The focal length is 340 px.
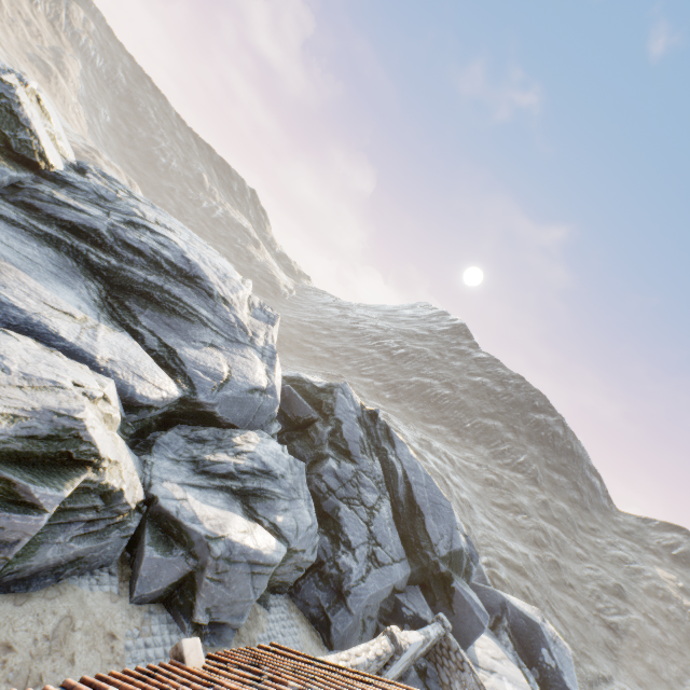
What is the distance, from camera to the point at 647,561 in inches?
2768

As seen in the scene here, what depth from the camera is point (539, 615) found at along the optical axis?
21734mm

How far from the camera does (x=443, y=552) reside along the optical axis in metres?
18.2

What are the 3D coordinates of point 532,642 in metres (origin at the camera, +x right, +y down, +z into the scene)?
(11.07, 17.58, 20.42)

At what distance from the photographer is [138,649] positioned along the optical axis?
7.91m

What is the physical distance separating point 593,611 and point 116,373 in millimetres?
65617

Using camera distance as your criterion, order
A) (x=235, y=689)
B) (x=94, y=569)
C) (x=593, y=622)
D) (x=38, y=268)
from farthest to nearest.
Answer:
(x=593, y=622) > (x=38, y=268) > (x=94, y=569) > (x=235, y=689)

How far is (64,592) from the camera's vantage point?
25.0 ft

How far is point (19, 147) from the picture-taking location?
45.7 feet

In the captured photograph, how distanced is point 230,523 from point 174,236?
13.7 metres

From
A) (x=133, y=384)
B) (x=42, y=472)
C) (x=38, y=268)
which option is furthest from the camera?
(x=38, y=268)

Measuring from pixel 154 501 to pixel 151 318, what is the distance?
709cm

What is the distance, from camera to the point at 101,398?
334 inches

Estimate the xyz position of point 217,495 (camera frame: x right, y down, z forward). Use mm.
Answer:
(-4186, 4928, 11305)

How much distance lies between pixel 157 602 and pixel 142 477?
10.6 feet

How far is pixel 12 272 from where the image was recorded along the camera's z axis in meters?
9.67

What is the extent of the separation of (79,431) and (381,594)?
13453 mm

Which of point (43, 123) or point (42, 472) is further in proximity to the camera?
point (43, 123)

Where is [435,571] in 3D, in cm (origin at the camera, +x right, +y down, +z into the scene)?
(457, 1152, 1752)

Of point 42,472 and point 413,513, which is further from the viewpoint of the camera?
point 413,513

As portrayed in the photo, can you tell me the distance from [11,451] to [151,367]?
18.0 feet

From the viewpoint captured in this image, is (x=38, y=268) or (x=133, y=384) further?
(x=38, y=268)

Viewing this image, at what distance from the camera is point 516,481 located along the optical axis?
72562 millimetres
